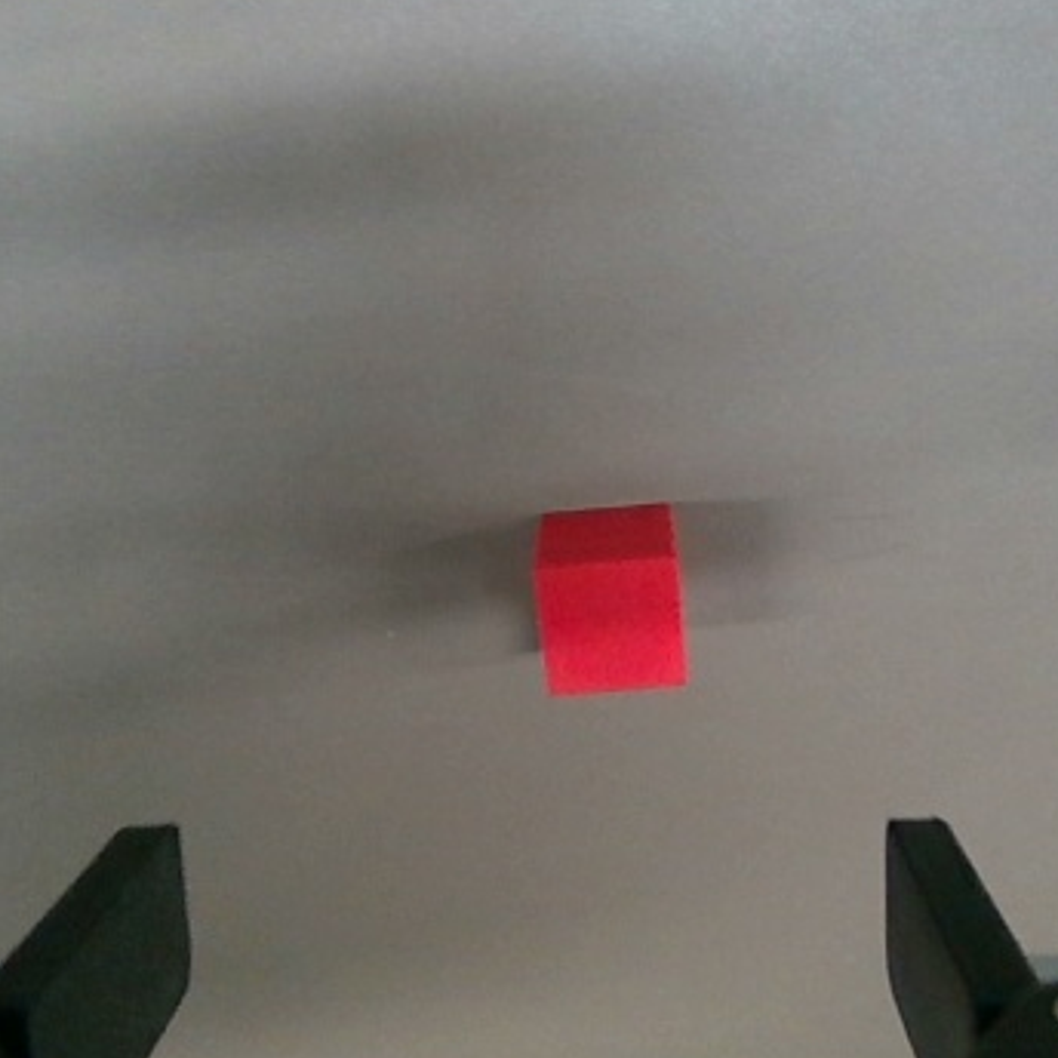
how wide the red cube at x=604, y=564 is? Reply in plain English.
A gripper closing on the red cube at x=604, y=564 needs an opening of about 0.034 m.

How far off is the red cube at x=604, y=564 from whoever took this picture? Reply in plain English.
The red cube at x=604, y=564 sits 0.288 m from the camera.

